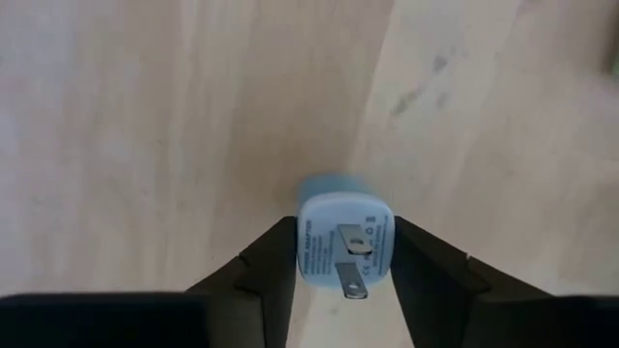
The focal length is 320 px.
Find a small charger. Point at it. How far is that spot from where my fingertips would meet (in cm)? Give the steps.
Where the fingertips would meet: at (341, 230), depth ≈ 10.9 cm
Small charger: at (346, 221), depth ≈ 9.2 cm
Forward = object depth - fingertip depth = 9.2 - 10.9 = -1.7 cm
Right of the fingertips ≈ 0.0 cm
Down from the fingertips ≈ -0.5 cm
Total distance = √(forward² + right² + down²) = √((-1.7)² + 0.0² + (-0.5)²) = 1.8 cm
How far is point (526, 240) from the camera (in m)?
0.127
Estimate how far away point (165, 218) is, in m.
0.111
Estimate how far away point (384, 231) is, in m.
0.093
